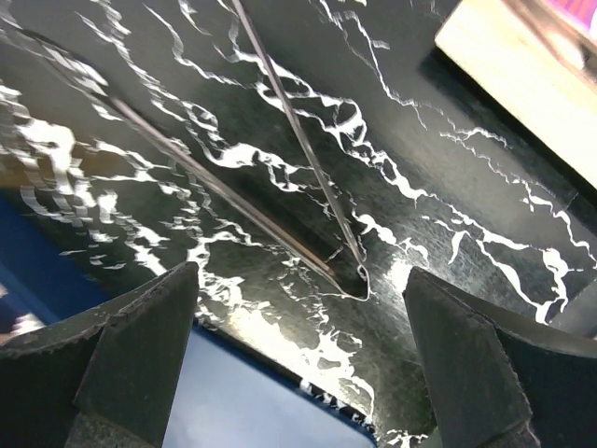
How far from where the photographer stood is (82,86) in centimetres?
25.8

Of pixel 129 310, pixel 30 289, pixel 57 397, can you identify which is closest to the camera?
pixel 57 397

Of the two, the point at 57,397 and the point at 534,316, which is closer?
the point at 57,397

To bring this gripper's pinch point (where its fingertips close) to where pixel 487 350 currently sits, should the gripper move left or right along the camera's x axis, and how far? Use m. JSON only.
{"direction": "right", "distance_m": 0.044}

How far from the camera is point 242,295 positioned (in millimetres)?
262

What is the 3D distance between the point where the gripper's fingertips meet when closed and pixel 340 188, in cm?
11.1

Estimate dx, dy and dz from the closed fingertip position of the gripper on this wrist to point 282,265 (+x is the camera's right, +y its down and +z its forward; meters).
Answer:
(-0.012, 0.007, 0.107)

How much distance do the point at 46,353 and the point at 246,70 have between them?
0.221 metres

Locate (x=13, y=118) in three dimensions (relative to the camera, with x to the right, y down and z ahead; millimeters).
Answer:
(-213, -81, 266)

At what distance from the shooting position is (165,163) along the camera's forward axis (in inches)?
10.14

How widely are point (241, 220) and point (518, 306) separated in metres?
0.197

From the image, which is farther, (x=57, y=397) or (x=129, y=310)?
(x=129, y=310)

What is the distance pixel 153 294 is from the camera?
0.362 ft

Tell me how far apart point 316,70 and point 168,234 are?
15.4 cm

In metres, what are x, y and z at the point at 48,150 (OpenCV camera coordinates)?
(-0.187, -0.057, 0.266)

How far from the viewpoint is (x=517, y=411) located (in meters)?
0.071

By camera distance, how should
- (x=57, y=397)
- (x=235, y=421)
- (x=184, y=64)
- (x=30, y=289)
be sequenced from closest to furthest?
(x=57, y=397) → (x=30, y=289) → (x=184, y=64) → (x=235, y=421)

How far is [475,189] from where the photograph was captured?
23.7 cm

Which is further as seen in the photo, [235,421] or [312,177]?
[235,421]

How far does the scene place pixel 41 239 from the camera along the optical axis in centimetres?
26.7

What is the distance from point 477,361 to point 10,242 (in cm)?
28.5

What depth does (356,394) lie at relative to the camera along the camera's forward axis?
10.28 inches

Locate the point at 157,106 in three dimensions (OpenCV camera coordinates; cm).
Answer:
(-10.1, -8.5, 25.4)

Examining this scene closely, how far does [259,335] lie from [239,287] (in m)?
0.038

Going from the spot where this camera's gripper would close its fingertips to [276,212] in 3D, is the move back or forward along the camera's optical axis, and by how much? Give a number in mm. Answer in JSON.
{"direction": "forward", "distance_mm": 104}

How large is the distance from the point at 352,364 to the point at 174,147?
19.8 cm

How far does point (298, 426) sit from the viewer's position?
268mm
